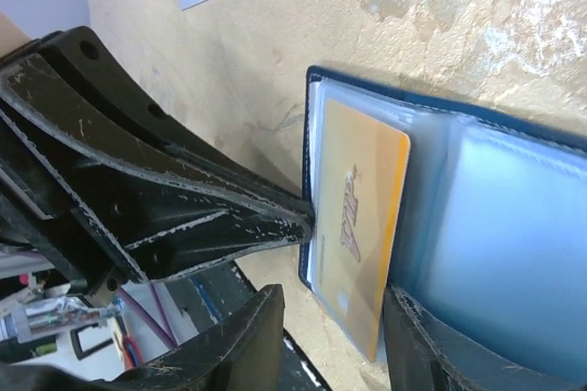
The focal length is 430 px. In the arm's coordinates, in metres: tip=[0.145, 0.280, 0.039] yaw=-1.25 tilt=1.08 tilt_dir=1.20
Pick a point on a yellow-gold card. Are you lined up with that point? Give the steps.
Yellow-gold card: at (363, 160)
Going straight down, the gripper lands at: (356, 287)
Error right in the image: about 0.008 m
Error up in the image: about 0.046 m
Image right, in the arm's axes = (cos(yaw), sin(yaw)) = (cos(-1.25), sin(-1.25)) = (0.315, -0.949)
Image up, in the arm's axes = (-sin(yaw), cos(yaw)) = (0.949, 0.315)
Move = error right * image right + error up * image up = 0.008 * (0.315, -0.949) + 0.046 * (0.949, 0.315) = (0.046, 0.007) m
Target = tip + move = (0.145, 0.280) + (0.046, 0.007) = (0.191, 0.287) m
Distance to move = sqrt(0.046^2 + 0.007^2) = 0.047 m
Lined up (within 0.02 m)? 0.047 >= 0.02, so no
